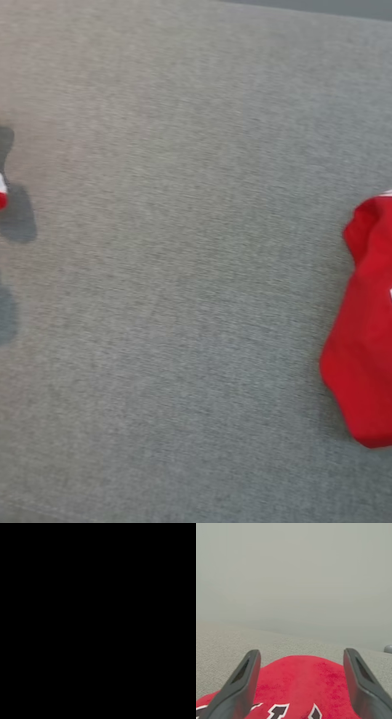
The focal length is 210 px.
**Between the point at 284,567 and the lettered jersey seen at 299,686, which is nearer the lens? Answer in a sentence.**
Looking at the lettered jersey seen at 299,686 and the point at 284,567, the camera sits closer to the lettered jersey seen at 299,686.

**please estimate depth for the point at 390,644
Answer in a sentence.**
In camera coordinates, the point at 390,644 has a depth of 59.5 centimeters.

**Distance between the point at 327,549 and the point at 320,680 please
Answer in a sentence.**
A string stretched from the point at 327,549 to the point at 320,680 would measure 48.9 centimeters.

